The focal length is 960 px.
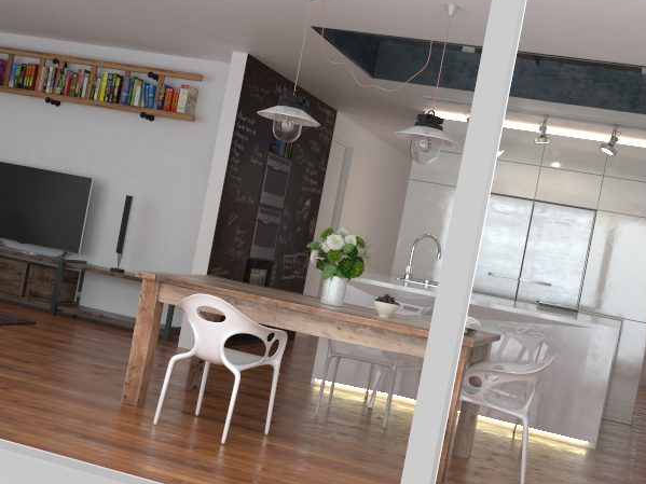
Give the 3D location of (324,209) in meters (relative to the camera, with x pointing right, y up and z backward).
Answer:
(0.01, 0.36, -10.77)

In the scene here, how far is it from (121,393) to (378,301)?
5.26 ft

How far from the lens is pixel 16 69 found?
29.9 ft

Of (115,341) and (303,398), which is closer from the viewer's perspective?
(303,398)

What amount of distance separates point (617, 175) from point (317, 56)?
2.95m

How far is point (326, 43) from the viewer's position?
23.0ft

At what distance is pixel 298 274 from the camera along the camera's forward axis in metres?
10.1

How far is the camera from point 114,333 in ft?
26.7

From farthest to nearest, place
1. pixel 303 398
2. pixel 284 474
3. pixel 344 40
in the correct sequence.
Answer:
pixel 344 40
pixel 303 398
pixel 284 474

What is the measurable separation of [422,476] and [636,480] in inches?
134

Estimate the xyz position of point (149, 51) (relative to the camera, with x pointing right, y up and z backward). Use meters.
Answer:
(-1.58, 1.74, -8.83)

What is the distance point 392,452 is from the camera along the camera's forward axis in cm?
528

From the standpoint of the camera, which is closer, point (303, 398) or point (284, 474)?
point (284, 474)

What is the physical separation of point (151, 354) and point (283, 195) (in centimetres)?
410

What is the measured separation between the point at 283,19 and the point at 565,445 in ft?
11.5

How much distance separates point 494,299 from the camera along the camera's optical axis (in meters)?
7.21

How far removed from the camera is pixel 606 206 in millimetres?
8466

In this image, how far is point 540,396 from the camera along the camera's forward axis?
6.70m

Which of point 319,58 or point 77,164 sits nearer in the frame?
point 319,58

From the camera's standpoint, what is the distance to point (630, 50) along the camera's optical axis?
18.1 feet

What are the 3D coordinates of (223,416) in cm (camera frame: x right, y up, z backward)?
(-56, -99, -543)

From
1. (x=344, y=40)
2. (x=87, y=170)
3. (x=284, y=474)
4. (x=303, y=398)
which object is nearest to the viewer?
(x=284, y=474)

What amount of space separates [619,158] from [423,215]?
6.07 feet
